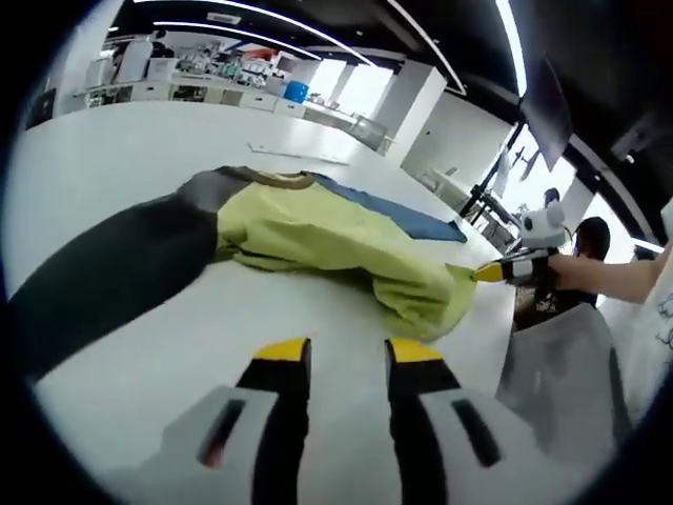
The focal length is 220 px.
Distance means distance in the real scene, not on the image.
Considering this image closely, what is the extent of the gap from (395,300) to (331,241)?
8.3 cm

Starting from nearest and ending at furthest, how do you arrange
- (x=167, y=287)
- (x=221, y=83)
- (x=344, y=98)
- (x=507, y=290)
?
(x=167, y=287) → (x=507, y=290) → (x=221, y=83) → (x=344, y=98)

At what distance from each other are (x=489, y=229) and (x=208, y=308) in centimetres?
262.2

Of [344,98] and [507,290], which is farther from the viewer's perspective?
[344,98]

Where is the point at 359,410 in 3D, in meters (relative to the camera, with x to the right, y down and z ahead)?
(0.010, 0.120, 0.130)

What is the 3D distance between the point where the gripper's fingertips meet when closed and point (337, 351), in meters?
0.053

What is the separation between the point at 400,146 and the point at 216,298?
5.003 m

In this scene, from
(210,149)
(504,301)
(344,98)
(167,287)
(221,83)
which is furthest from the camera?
(344,98)

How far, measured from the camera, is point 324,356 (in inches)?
6.19

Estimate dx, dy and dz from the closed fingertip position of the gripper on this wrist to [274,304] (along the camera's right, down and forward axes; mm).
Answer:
(-57, -2, 51)

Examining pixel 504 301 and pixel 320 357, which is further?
pixel 504 301

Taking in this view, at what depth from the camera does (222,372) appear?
0.111 metres

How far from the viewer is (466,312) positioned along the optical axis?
0.288 m

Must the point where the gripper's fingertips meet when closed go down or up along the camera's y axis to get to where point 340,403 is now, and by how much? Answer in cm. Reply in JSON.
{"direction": "down", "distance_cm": 6.1}

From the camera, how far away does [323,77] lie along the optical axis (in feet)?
18.429

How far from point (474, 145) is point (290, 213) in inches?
211.78

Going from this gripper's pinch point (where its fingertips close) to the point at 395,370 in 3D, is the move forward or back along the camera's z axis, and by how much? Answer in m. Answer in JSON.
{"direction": "back", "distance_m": 0.041}

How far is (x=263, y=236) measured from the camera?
18.9 centimetres

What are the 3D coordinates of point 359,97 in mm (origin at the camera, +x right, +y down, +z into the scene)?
(359, -4100, 5097)

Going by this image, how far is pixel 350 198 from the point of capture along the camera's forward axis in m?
0.409

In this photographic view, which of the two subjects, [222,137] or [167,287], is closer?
[167,287]

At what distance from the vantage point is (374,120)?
4.406 metres

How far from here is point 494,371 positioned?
8.28 inches

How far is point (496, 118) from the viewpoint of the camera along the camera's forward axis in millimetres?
3569

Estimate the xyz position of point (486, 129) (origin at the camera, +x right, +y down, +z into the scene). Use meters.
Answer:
(3.219, -2.678, 3.816)

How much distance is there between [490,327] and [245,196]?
0.417 metres

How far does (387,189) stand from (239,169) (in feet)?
1.312
